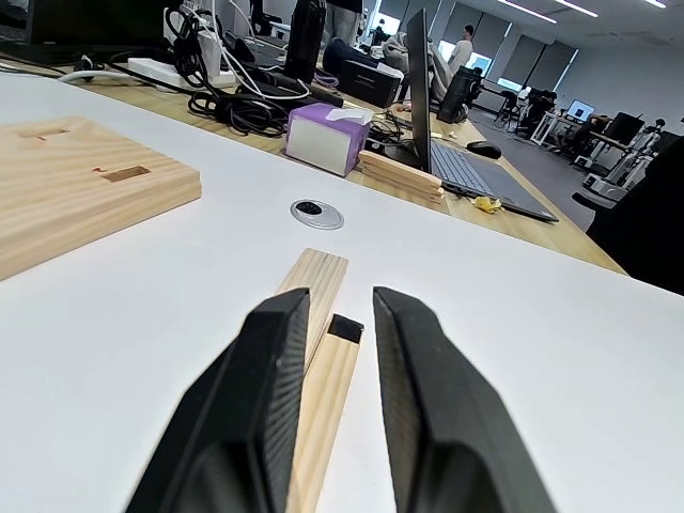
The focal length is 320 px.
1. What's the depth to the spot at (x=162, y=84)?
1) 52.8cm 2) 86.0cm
1
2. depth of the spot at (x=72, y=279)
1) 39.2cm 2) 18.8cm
2
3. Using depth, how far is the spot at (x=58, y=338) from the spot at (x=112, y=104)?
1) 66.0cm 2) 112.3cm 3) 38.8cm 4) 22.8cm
3
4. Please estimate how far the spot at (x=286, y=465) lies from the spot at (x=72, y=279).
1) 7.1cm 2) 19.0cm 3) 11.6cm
2
